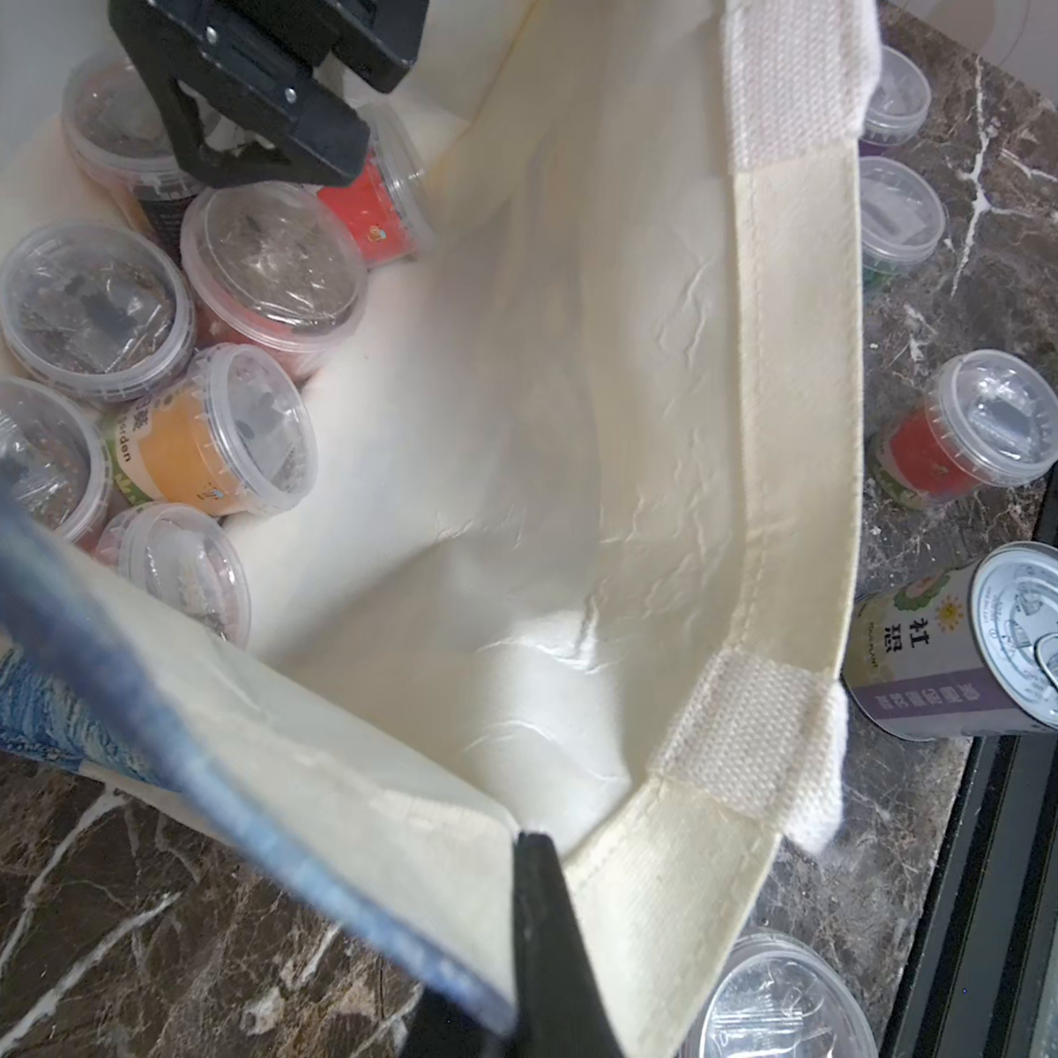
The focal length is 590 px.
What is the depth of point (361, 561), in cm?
27.6
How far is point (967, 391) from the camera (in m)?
0.306
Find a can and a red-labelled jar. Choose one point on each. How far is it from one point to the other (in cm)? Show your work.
Can: at (998, 648), depth ≈ 24.2 cm
Red-labelled jar: at (980, 435), depth ≈ 30.0 cm
Difference across the image ≈ 9.8 cm
Depth difference = 30.0 − 24.2 = 5.8 cm
Straight-line distance = √(difference across the image² + depth difference²) = √(9.8² + 5.8²) = 11.4 cm
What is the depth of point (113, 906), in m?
0.238
